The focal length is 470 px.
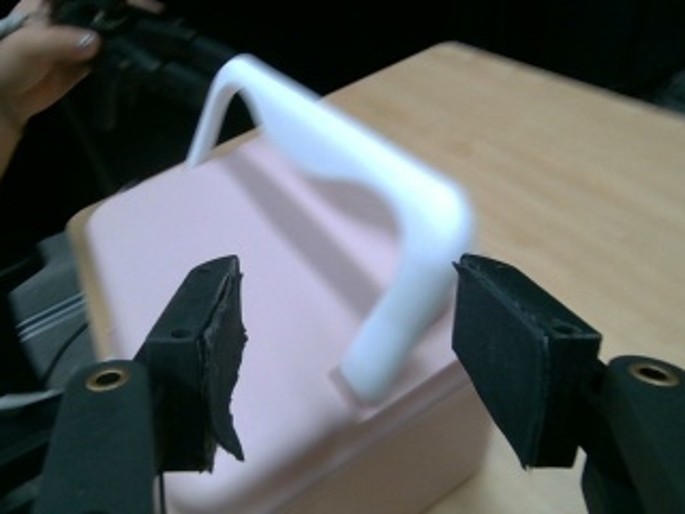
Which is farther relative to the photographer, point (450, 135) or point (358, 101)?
point (358, 101)

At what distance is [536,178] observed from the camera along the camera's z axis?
46.1cm

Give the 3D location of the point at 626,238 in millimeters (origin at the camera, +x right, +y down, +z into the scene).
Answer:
(228, -15, 390)

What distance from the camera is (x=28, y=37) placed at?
0.336m

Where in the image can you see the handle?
(424, 234)

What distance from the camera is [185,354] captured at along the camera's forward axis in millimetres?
69

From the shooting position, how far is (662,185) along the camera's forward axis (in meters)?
0.429

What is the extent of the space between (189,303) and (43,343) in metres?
1.249

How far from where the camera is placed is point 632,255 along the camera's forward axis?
1.239 ft

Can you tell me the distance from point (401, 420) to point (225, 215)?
15.2 cm

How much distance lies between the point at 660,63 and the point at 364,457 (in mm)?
1786

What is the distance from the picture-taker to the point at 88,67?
0.367 metres

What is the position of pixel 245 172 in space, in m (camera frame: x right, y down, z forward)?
(-0.063, -0.054, 0.294)

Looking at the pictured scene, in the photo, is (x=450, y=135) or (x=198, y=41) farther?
(x=450, y=135)

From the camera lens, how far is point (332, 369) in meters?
0.186

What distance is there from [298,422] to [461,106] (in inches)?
19.80

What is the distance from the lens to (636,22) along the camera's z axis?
1.325 meters

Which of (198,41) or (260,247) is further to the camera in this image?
(198,41)
